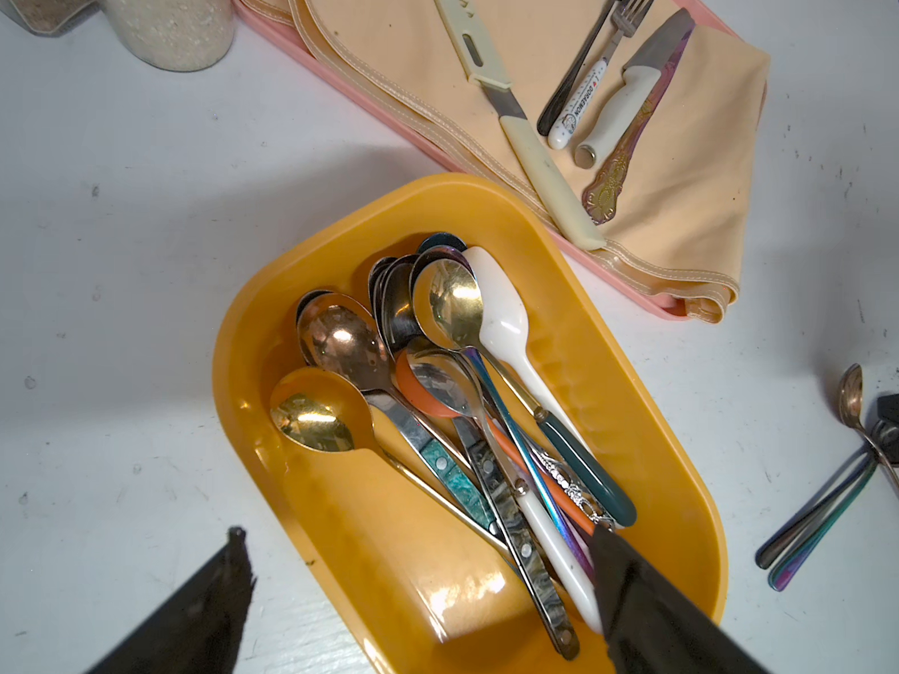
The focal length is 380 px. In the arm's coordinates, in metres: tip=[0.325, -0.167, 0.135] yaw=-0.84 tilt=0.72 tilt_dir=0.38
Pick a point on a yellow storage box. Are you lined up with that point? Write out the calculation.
Yellow storage box: pixel (397, 551)
Going straight down, the gripper lands at: (357, 478)
Gap right in the picture ≈ 0.023 m
Gap up in the picture ≈ -0.037 m
Picture right, in the arm's axes = (cos(yaw), sin(yaw)) = (cos(-0.84), sin(-0.84)) = (0.667, -0.745)
Picture up, in the arm's axes = (-sin(yaw), cos(yaw)) = (0.745, 0.667)
Move = gap right × picture right + gap up × picture up = 0.023 × (0.667, -0.745) + (-0.037) × (0.745, 0.667) = (-0.012, -0.042) m
Goal = tip + move = (0.325, -0.167) + (-0.012, -0.042) = (0.313, -0.209) m
Distance to move = √((-0.012)² + (-0.042)²) = 0.044 m
Lined up (within 0.02 m)? 0.044 ≥ 0.02, so no
